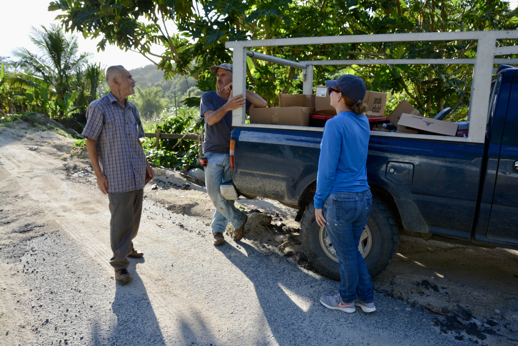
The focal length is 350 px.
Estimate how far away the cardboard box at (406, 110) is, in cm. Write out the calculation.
Opposite edges: (413, 107), (395, 126)
Actual span ≈ 29.0 cm
Apparent span = sqrt((413 - 395)^2 + (126 - 107)^2) = 26 px
Distance from the camera = focal length * actual span / apparent span = 350 * 29.0 / 26 = 390.4 cm
